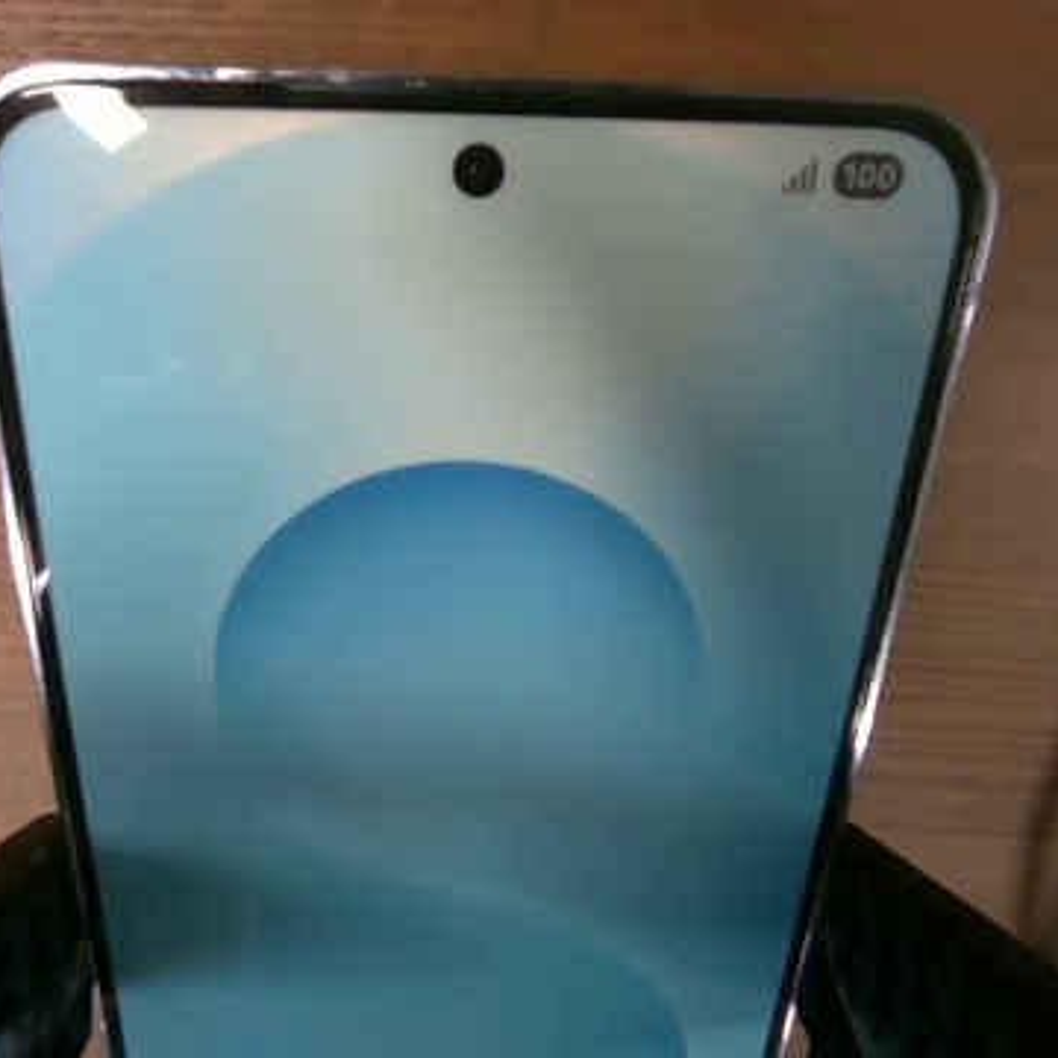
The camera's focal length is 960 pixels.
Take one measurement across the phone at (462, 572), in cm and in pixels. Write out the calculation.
Physical size ≈ 7.4 cm
Endpoints: (14, 558), (898, 587)
Size in pixels = sqrt((898 - 14)^2 + (587 - 558)^2) = 884 px
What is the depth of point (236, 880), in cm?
8.9
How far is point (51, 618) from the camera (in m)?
0.079
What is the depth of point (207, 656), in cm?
8.1
